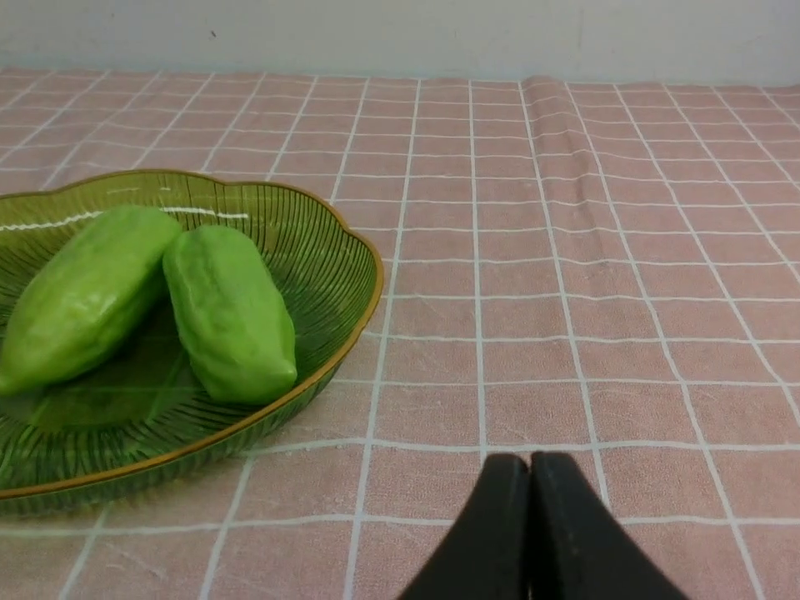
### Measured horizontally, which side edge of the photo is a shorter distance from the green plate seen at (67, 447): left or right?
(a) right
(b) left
b

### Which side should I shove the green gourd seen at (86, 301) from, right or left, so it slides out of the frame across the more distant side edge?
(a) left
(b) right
a

